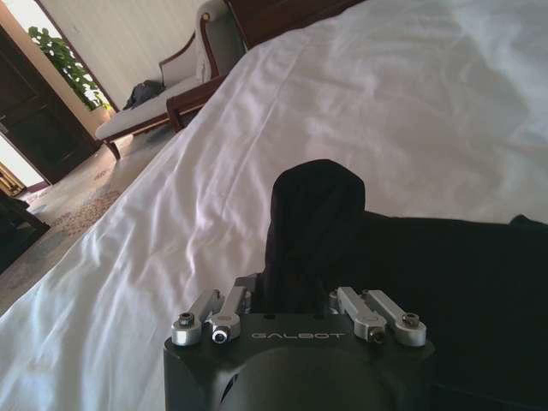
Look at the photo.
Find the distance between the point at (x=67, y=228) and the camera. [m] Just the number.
2.75
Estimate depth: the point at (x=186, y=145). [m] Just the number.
0.79
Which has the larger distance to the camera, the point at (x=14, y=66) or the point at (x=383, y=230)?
point at (x=14, y=66)
